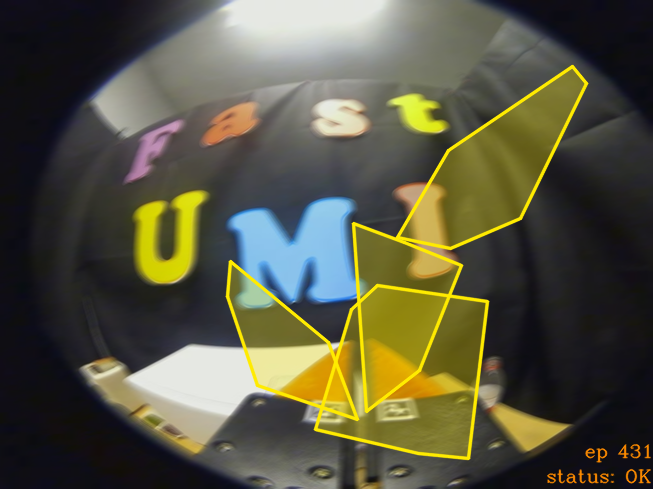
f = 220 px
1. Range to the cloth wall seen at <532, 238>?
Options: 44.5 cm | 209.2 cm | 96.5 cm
44.5 cm
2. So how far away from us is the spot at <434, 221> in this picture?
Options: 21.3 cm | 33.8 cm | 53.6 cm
53.6 cm
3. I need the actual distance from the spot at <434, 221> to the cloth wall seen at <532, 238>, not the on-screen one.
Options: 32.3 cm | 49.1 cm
32.3 cm
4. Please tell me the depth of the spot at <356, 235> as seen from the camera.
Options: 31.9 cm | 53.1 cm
53.1 cm
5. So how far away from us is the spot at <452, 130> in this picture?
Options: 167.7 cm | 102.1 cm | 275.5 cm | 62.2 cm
62.2 cm
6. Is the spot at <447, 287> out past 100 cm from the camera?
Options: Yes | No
No
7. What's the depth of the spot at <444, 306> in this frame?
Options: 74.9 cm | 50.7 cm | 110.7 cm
50.7 cm
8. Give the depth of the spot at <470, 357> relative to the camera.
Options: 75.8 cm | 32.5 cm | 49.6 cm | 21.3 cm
49.6 cm
